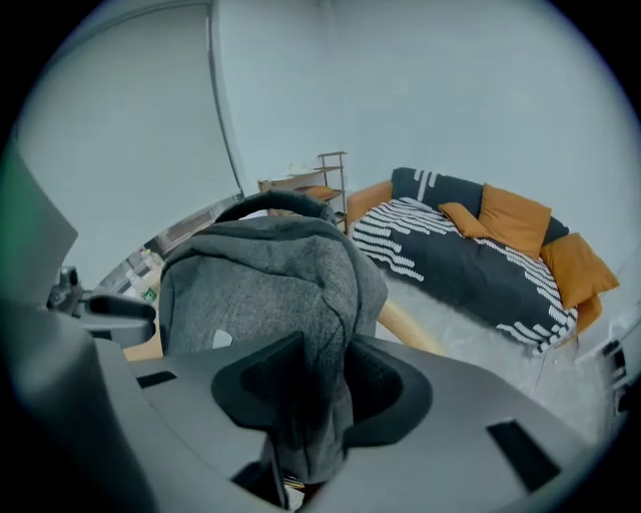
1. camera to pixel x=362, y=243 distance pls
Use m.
I'd say 1.221 m.
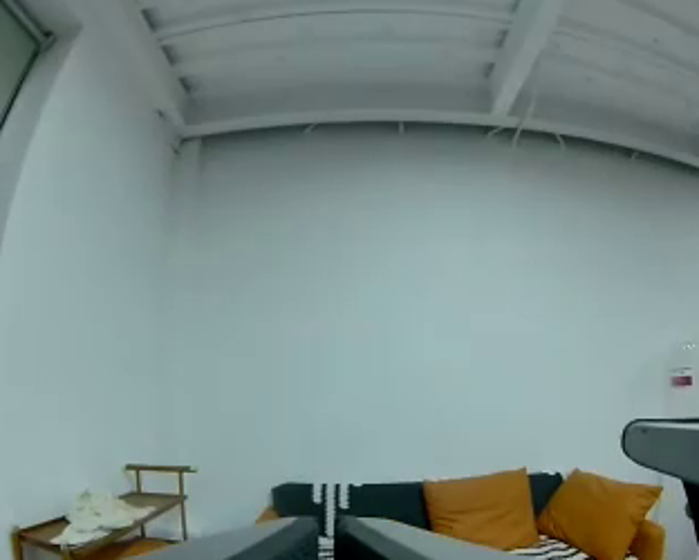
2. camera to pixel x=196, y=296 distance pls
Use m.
I'd say 2.174 m.
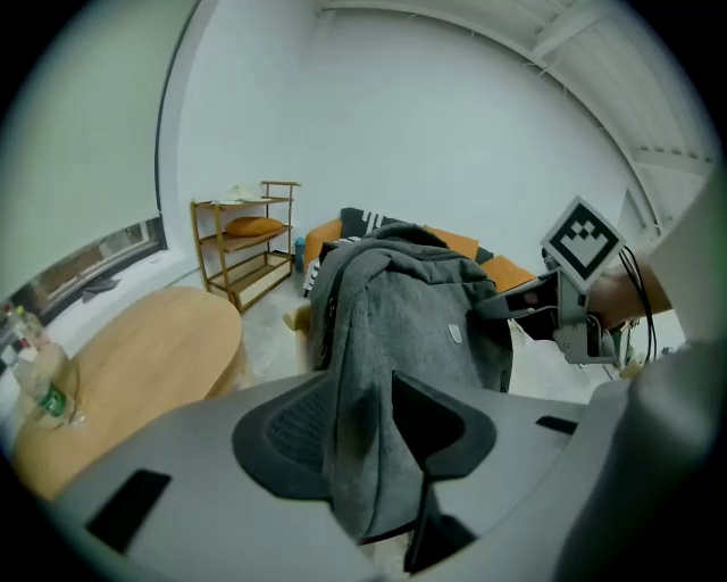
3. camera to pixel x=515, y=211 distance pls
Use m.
I'd say 1.515 m.
